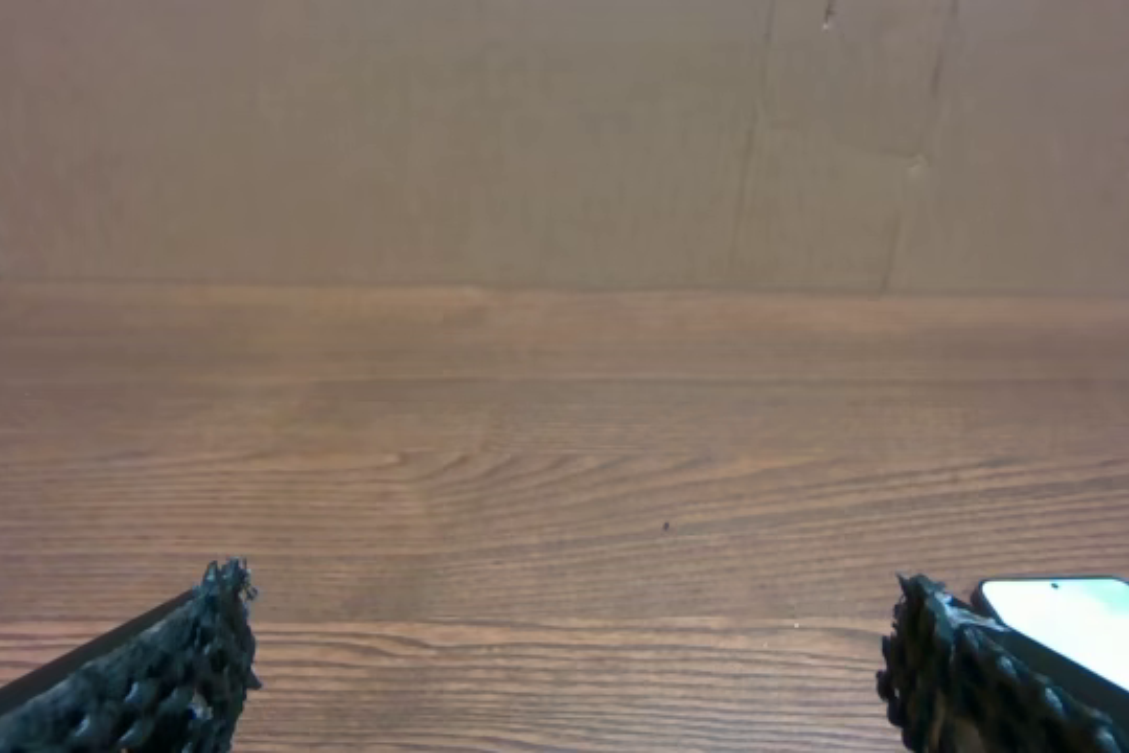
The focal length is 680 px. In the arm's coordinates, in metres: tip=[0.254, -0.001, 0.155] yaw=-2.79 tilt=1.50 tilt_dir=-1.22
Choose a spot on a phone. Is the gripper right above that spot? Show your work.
Phone: pixel (1090, 618)
Where the gripper would land: below the image
Error right in the image ~ 0.234 m
Error up in the image ~ 0.139 m
Image right, in the arm's axes = (cos(yaw), sin(yaw)) = (cos(-2.79), sin(-2.79)) = (-0.939, -0.344)
Image up, in the arm's axes = (-sin(yaw), cos(yaw)) = (0.344, -0.939)
Move = error right * image right + error up * image up = 0.234 * (-0.939, -0.344) + 0.139 * (0.344, -0.939) = (-0.172, -0.211) m
Target = tip + move = (0.254, -0.001) + (-0.172, -0.211) = (0.082, -0.212) m
Distance to move = sqrt((-0.172)**2 + (-0.211)**2) = 0.272 m
Lined up (within 0.02 m)? 0.272 >= 0.02, so no
